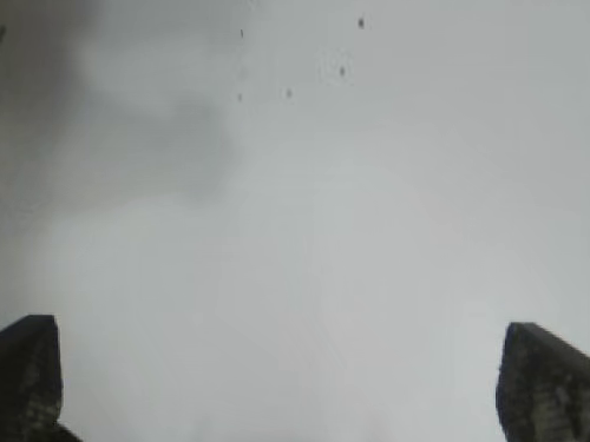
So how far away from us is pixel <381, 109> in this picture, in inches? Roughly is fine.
It's 15 in away.
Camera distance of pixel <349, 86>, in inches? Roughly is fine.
Looks like 15 in.
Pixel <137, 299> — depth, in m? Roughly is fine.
About 0.38 m from the camera.
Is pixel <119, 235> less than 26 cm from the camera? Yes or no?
No.
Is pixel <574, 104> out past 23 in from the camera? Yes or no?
No.
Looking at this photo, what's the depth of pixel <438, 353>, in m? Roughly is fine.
Pixel <438, 353> sits about 0.37 m away.
